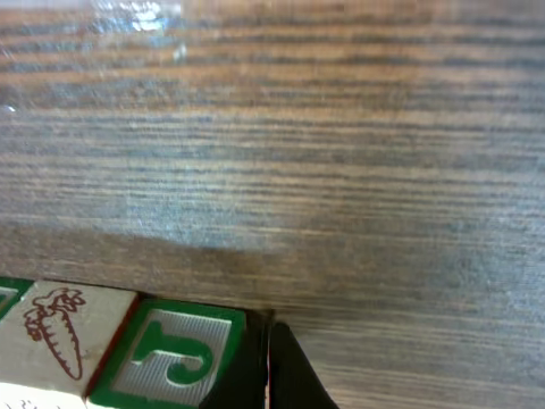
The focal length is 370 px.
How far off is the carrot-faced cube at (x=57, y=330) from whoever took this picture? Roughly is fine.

around 88 millimeters

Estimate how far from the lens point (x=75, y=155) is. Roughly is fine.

around 77 millimeters

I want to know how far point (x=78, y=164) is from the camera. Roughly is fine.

around 78 millimeters

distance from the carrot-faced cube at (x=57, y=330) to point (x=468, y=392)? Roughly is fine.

around 111 millimeters

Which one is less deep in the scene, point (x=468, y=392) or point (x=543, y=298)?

point (x=543, y=298)

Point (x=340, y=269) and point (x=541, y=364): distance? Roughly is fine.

around 60 millimeters

